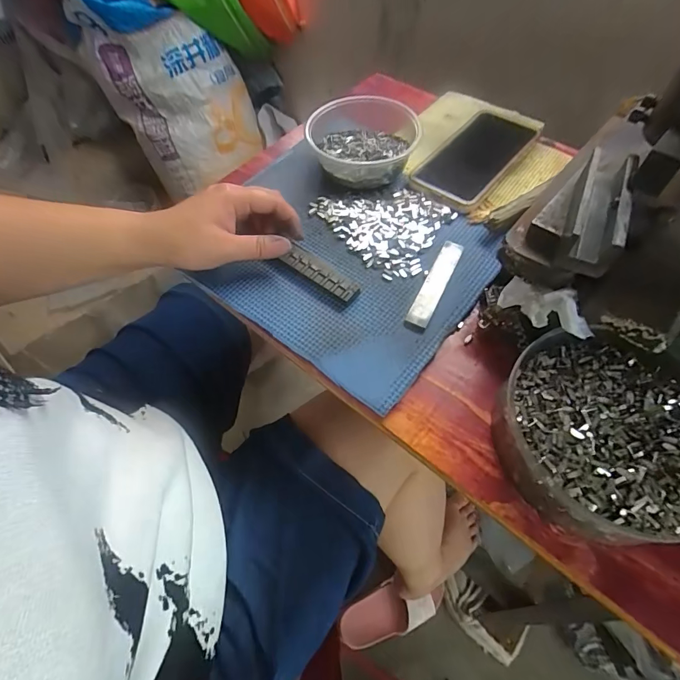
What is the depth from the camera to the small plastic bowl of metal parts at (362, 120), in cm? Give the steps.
Edges: (304, 136), (420, 136)
True size across the view: about 11.9 cm
Size in pixels = 420 - 304 = 116 px
Focal length: about 400 px
Depth = focal length * true size / size in pixels = 400 * 11.9 / 116 = 41.0 cm
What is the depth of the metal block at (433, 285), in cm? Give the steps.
Edges: (455, 243), (413, 327)
True size across the view: about 8.1 cm
Size in pixels = sqrt((455 - 413)^2 + (327 - 243)^2) = 94 px
Depth = focal length * true size / size in pixels = 400 * 8.1 / 94 = 34.5 cm
